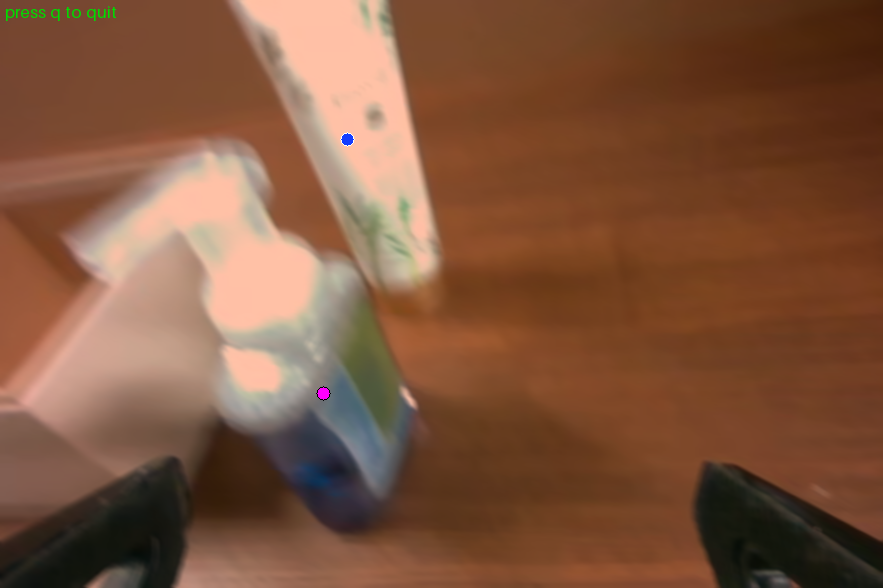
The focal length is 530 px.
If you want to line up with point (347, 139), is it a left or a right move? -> left
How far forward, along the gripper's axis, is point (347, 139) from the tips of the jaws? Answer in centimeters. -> ~18.3 centimetres
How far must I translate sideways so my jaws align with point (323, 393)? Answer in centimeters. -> 4.8 centimetres to the left
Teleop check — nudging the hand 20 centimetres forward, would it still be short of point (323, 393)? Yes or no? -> no
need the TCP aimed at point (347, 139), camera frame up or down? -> up
